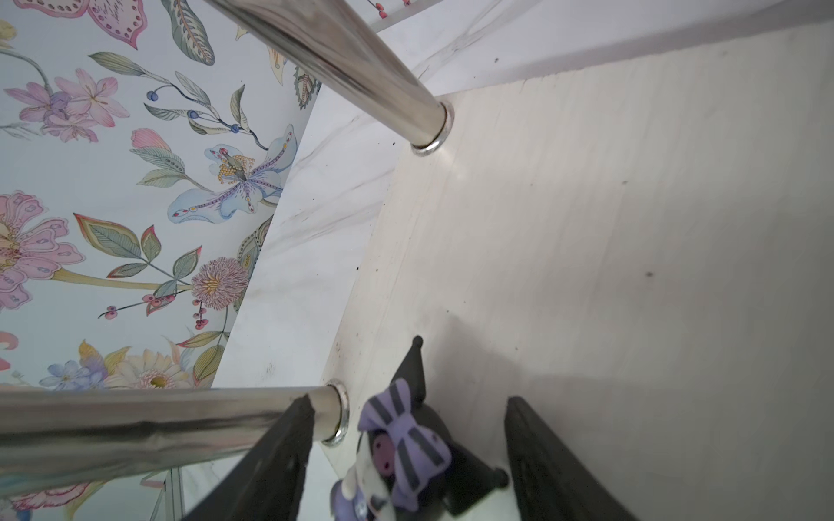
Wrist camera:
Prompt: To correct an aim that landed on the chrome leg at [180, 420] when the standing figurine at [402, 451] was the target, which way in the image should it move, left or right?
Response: right

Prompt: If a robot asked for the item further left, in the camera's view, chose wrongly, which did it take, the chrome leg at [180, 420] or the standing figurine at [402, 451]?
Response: the standing figurine

